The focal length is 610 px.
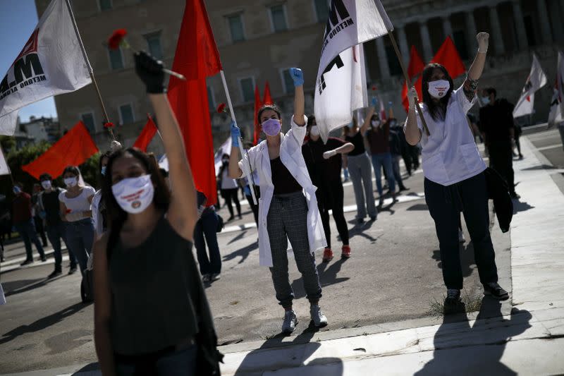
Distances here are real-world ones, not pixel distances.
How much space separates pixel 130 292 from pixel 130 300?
0.12 feet

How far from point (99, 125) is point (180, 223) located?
154 feet

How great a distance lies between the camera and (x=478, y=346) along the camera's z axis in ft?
13.3

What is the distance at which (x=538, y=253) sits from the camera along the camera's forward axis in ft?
19.7

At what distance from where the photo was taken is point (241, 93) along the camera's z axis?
45.7 metres

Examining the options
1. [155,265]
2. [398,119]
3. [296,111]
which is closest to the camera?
[155,265]

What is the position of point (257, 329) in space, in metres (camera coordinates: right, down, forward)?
(-0.23, 1.33, 5.76)

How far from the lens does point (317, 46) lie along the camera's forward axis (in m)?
44.7

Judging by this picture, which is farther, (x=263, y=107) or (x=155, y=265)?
(x=263, y=107)

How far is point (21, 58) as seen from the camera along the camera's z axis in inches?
280

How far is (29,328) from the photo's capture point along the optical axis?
25.5ft

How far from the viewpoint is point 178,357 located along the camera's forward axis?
2531 mm

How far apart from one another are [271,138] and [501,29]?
4929 cm

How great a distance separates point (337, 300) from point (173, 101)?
2.58 metres

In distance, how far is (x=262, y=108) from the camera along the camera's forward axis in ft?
17.6

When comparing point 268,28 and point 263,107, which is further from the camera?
point 268,28

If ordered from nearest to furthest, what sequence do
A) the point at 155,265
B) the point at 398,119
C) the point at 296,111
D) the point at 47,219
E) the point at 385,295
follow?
1. the point at 155,265
2. the point at 296,111
3. the point at 385,295
4. the point at 47,219
5. the point at 398,119

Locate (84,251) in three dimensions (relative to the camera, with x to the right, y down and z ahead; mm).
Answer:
(-2899, 934, 9008)

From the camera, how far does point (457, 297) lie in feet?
16.6

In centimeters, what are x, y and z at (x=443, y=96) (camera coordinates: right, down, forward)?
(134, -76, 508)

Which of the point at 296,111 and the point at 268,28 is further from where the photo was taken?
the point at 268,28

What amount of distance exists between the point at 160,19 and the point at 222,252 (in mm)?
38166

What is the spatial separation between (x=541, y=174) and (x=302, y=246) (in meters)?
8.49
